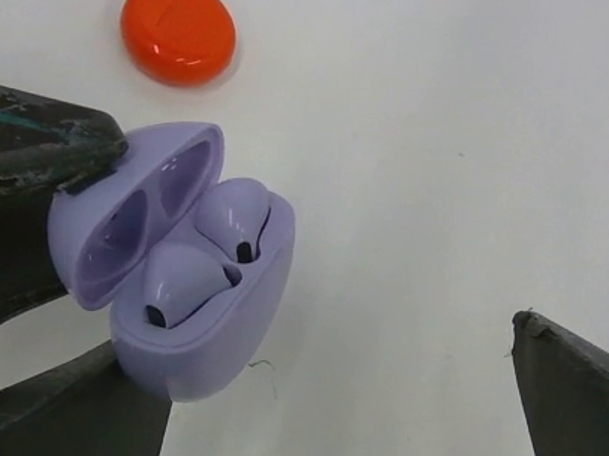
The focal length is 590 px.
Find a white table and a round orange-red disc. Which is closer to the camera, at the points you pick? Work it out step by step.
White table: pixel (505, 121), depth ≈ 33.3 cm
Round orange-red disc: pixel (178, 30), depth ≈ 24.8 cm
Depths: 24.8 < 33.3
Closer to the camera: round orange-red disc
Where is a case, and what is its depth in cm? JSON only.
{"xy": [201, 328], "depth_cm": 9.9}
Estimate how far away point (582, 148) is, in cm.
35.2
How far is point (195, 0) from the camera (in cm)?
25.5
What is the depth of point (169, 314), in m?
0.099
